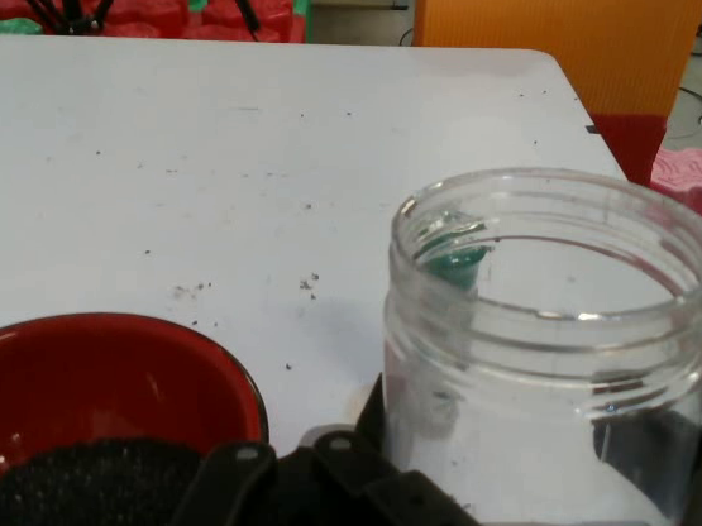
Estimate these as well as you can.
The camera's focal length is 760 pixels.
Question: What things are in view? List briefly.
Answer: Bowl, dark grains, clear jar, black gripper, white table

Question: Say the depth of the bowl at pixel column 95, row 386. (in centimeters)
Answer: ~34.4 cm

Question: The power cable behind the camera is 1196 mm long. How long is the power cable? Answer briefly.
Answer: 1196 mm

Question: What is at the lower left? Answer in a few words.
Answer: A red bowl of black grains

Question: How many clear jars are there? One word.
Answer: One

